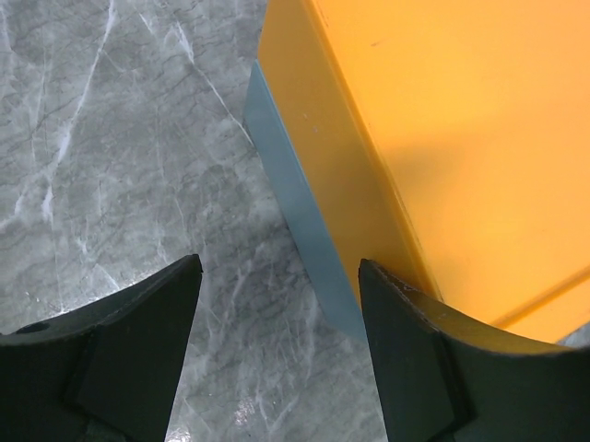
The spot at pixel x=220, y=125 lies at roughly 0.256 metres from the camera.
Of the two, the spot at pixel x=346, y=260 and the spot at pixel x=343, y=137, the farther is the spot at pixel x=346, y=260.
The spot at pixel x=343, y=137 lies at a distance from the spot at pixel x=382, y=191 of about 0.025 metres.
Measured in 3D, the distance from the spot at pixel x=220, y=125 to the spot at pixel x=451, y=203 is 0.184 metres.
